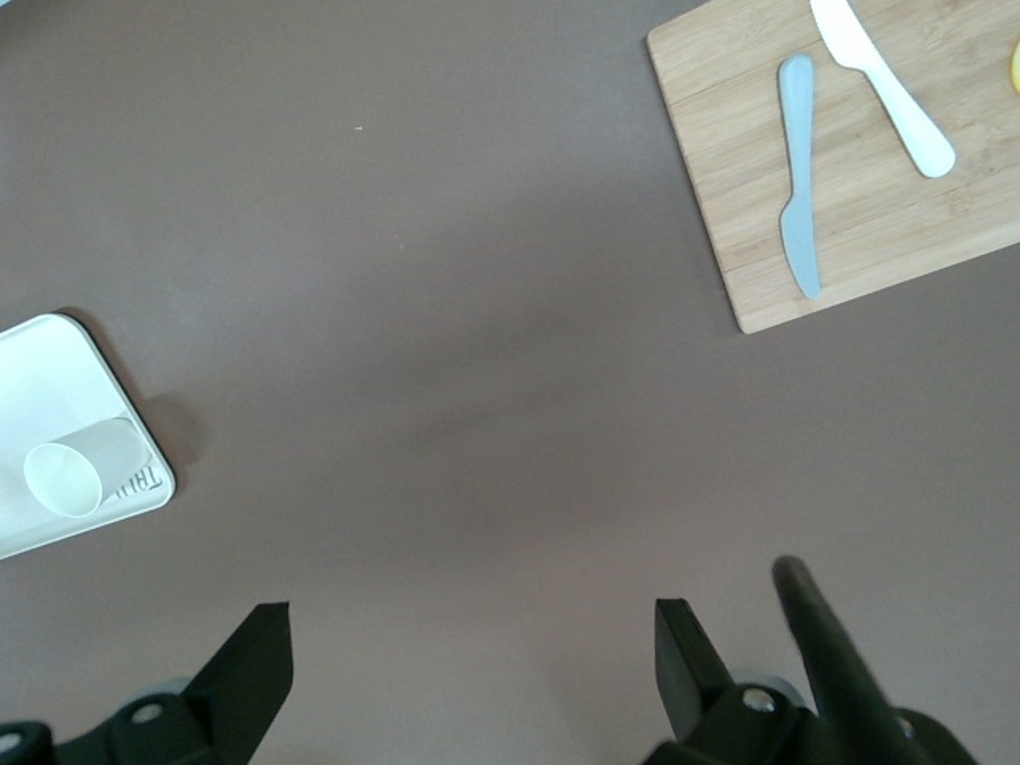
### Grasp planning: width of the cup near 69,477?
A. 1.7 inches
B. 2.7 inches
B

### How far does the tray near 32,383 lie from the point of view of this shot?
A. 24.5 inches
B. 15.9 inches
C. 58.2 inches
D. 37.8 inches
A

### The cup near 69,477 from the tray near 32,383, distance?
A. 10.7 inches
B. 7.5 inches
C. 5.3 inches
C

